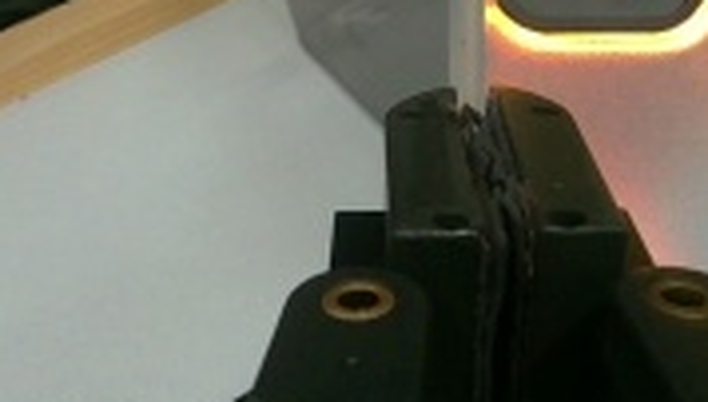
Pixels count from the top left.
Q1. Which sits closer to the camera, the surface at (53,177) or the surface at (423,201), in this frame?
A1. surface at (423,201)

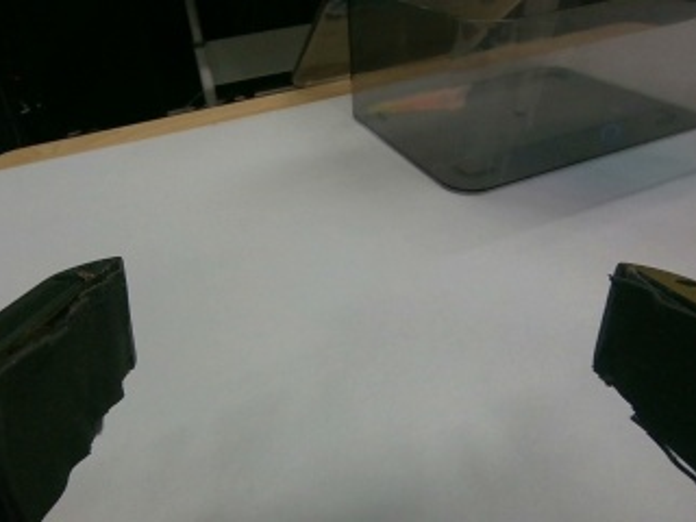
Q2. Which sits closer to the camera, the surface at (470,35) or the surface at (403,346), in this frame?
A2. surface at (403,346)

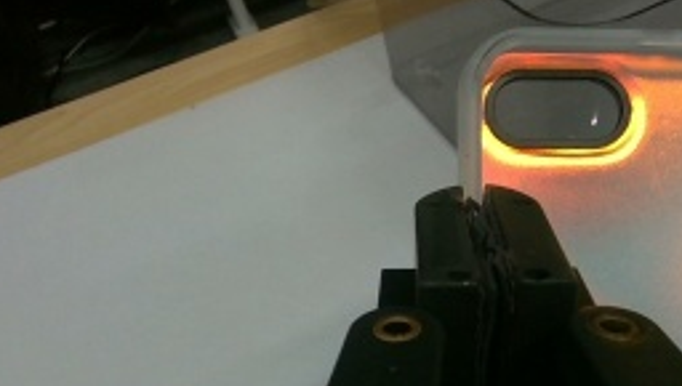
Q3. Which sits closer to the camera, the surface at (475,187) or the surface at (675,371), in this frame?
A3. surface at (675,371)

